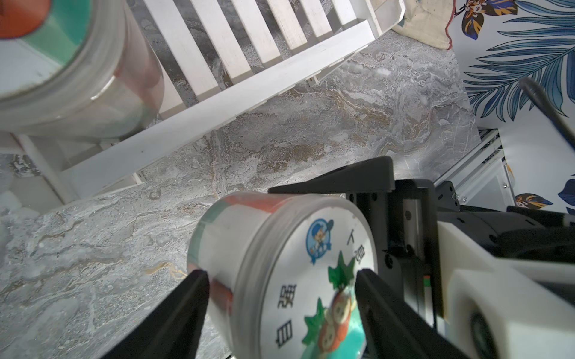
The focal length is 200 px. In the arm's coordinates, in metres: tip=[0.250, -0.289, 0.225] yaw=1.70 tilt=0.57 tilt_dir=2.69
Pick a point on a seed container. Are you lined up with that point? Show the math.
Seed container: at (299, 267)
Spot straight below the gripper: (283, 282)
Error right in the image ≈ 0.004 m
Error up in the image ≈ 0.012 m
Image right, in the arm's axes = (cos(yaw), sin(yaw)) = (cos(1.70), sin(1.70)) = (-0.129, 0.992)
Image up, in the arm's axes = (-sin(yaw), cos(yaw)) = (-0.992, -0.129)
Move = error right × image right + error up × image up = 0.004 × (-0.129, 0.992) + 0.012 × (-0.992, -0.129) = (-0.012, 0.002) m
Goal = tip + move = (0.250, -0.289) + (-0.012, 0.002) = (0.238, -0.287) m
Length of the move = √((-0.012)² + 0.002²) = 0.012 m
Lined up (within 0.02 m)? 0.012 < 0.02, so yes
